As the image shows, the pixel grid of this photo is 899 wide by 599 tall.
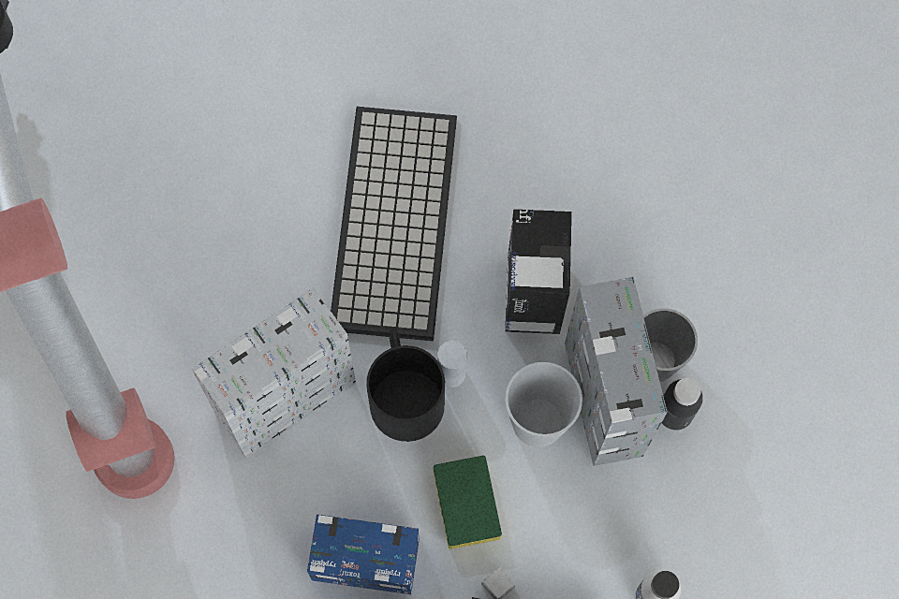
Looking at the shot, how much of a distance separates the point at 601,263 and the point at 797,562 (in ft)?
1.431

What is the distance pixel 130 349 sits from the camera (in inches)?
80.18

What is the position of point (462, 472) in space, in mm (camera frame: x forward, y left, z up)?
(1963, -15, -205)

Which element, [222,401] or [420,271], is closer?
[222,401]

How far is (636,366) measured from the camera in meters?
1.804

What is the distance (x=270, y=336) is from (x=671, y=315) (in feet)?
1.589

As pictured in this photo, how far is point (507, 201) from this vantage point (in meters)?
2.101

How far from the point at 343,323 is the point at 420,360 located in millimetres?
121

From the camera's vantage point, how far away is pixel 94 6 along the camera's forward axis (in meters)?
2.181

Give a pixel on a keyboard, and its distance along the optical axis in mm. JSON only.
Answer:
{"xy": [393, 223], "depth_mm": 2076}

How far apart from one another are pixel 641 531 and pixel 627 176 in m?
0.456

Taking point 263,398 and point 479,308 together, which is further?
point 479,308

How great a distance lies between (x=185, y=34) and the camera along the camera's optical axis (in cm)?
217.0

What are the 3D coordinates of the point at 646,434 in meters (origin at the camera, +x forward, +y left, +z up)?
(1.881, -0.224, -0.154)

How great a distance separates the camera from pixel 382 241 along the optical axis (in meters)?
2.065

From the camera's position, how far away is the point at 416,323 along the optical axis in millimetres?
2032

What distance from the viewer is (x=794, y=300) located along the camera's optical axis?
2.063 metres

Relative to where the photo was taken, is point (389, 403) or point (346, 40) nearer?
point (389, 403)

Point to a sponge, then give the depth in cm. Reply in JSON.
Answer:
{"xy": [466, 502], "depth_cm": 195.2}
